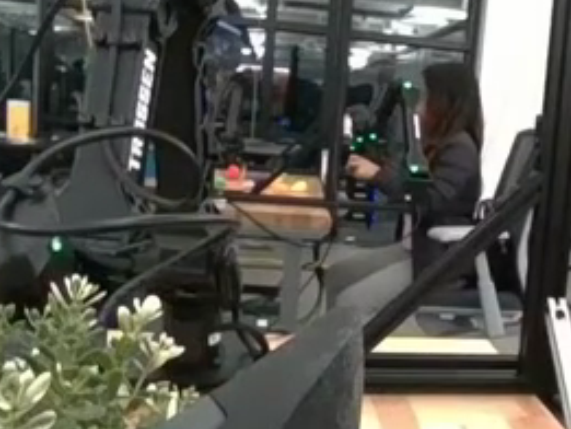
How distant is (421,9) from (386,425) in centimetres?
423.5

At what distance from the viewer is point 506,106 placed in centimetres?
445.1

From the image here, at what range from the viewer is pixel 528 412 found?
0.693 meters

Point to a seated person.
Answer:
(434,138)

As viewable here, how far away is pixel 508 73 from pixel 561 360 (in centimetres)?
406.0

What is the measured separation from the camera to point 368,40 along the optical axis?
4.565 metres

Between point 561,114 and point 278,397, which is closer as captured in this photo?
point 278,397

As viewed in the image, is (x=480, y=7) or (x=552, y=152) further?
(x=480, y=7)

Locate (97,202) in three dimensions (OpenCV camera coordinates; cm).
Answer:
(-12.2, -0.8, 51.0)

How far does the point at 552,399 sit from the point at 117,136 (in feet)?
1.674

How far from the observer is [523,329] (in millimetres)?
759

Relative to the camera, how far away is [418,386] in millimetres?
749

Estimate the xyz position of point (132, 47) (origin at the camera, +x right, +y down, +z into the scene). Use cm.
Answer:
(-10.6, -12.0, 54.0)

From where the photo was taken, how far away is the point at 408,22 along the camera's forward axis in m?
4.542

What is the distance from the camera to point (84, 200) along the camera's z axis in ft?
1.670

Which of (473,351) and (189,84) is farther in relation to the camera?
(473,351)

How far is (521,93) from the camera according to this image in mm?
4422

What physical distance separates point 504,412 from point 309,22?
3472mm
